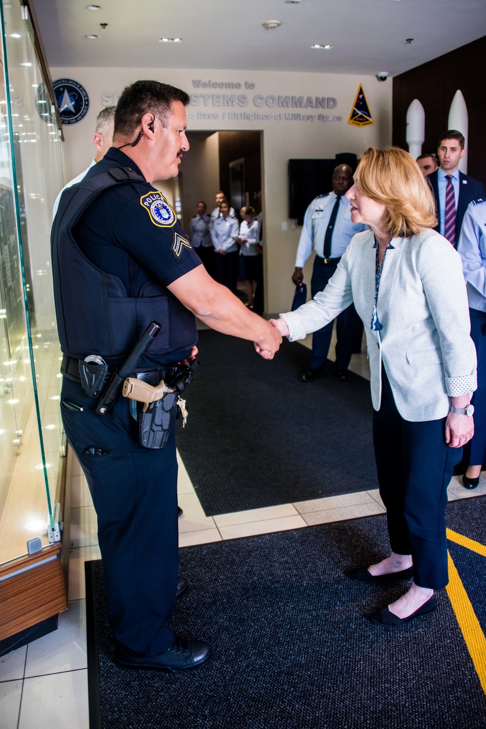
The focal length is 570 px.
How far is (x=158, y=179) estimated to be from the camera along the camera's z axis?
1697 mm

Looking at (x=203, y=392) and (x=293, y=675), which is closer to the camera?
(x=293, y=675)

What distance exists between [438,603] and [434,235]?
131 cm

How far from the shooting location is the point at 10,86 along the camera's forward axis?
6.23ft

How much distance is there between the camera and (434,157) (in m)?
4.88

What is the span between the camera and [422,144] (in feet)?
23.5

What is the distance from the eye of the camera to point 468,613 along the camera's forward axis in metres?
1.99

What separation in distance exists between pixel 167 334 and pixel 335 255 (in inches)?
142

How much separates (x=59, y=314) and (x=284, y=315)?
820mm

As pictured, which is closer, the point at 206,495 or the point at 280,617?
the point at 280,617

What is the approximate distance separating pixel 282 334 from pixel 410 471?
64 cm

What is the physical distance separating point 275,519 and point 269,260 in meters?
6.11

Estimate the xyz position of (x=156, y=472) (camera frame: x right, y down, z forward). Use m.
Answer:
(-0.26, 0.32, 1.67)

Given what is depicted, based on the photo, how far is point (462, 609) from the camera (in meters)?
2.01

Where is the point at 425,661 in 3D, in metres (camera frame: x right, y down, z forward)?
(0.58, 0.94, 1.79)

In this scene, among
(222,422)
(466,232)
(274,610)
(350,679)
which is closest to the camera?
(350,679)

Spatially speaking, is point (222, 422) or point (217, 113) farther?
point (217, 113)

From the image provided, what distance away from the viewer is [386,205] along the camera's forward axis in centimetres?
173

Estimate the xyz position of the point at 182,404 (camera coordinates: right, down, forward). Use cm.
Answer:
(-18, 12, 170)

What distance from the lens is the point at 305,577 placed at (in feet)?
7.34

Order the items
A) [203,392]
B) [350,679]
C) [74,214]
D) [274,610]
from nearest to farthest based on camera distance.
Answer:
[74,214] < [350,679] < [274,610] < [203,392]

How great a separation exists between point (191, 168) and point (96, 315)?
1303cm

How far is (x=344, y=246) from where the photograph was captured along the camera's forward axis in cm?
493
